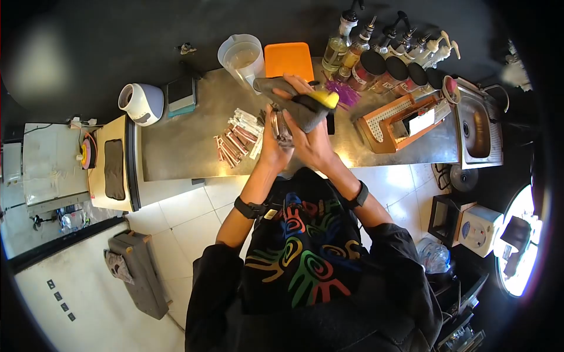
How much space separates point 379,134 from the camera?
1.917ft

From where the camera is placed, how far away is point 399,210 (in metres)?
1.356

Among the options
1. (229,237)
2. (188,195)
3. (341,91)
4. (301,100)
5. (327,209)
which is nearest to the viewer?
(301,100)

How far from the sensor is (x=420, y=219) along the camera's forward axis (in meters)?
1.316

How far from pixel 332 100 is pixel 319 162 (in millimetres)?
115

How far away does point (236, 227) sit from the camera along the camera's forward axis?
37.5cm

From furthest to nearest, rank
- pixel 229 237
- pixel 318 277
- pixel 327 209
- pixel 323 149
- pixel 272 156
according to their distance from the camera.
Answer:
pixel 327 209 → pixel 229 237 → pixel 272 156 → pixel 323 149 → pixel 318 277

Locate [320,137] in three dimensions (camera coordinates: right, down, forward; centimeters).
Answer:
(7.7, -6.0, 27.3)

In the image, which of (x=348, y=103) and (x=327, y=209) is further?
(x=348, y=103)

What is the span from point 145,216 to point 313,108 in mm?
2001

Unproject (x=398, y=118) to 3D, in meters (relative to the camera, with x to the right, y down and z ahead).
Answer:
(0.392, -0.180, 0.435)

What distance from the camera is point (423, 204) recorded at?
1287 millimetres

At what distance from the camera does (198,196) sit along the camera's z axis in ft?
5.014

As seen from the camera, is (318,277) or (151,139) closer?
(318,277)

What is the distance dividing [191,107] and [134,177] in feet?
1.452

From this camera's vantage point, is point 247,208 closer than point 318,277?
No

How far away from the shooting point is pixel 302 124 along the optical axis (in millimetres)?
242

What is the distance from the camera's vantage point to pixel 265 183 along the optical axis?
356 millimetres

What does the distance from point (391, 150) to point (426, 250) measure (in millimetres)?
1633

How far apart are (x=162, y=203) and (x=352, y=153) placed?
167.0 cm

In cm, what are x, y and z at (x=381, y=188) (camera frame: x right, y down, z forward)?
(96.0, 11.0, 136.4)

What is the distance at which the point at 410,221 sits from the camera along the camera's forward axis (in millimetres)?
1342

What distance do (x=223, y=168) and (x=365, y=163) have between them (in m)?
0.546
